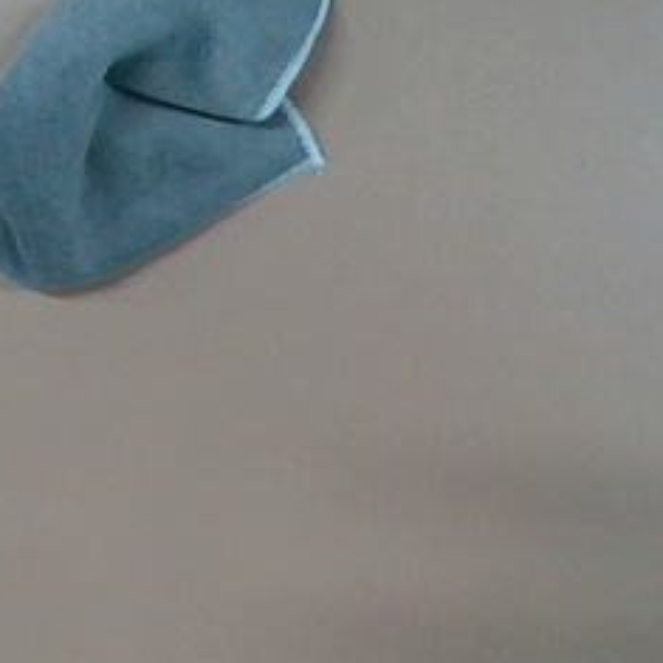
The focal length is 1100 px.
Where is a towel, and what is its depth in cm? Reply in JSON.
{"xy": [142, 119], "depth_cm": 51.6}
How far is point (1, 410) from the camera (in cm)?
56.7
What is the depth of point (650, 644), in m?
0.60
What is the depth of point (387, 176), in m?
0.54
